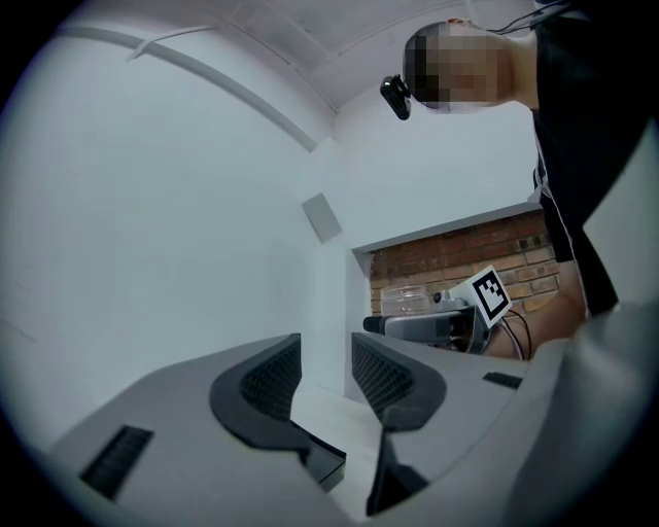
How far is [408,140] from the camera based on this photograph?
25.99 inches

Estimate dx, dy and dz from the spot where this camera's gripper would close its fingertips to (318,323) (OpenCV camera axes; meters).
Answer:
(-0.058, 0.238, 0.585)

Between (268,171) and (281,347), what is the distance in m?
0.777

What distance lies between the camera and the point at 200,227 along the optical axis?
40.5cm

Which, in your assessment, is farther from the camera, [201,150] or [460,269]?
[460,269]

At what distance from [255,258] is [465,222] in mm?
810

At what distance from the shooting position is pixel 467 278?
510mm

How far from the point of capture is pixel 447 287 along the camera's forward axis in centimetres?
55.7

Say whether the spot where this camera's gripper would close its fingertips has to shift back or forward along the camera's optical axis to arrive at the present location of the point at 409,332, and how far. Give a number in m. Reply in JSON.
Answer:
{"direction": "forward", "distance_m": 0.031}

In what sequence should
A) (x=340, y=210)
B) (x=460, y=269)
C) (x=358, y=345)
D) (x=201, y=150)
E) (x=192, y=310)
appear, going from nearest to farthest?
(x=358, y=345)
(x=192, y=310)
(x=201, y=150)
(x=460, y=269)
(x=340, y=210)

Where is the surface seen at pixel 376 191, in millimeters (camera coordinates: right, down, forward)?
(233, -348, 717)

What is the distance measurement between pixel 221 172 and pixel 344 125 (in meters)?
1.166

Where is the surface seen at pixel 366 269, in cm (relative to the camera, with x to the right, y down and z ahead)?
(19.5, 4.0, 81.3)

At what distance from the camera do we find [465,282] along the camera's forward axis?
5.98 inches

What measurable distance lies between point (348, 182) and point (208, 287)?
2.819 ft

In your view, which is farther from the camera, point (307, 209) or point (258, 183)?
point (307, 209)

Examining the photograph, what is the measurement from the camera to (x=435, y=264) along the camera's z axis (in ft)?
2.018

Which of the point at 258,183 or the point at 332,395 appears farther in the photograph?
the point at 258,183

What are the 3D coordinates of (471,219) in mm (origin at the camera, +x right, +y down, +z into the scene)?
(530, -157, 452)

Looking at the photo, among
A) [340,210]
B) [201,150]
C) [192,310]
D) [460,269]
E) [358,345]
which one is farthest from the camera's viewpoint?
[340,210]

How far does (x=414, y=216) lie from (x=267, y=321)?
0.706 meters

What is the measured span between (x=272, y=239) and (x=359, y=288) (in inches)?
18.29

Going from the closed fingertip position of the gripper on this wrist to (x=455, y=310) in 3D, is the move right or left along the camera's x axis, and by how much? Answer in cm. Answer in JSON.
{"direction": "right", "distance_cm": 13.9}

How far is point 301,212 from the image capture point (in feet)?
2.504

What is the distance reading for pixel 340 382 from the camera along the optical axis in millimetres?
552

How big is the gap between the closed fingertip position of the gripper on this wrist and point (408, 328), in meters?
0.081

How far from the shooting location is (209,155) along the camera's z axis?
433 millimetres
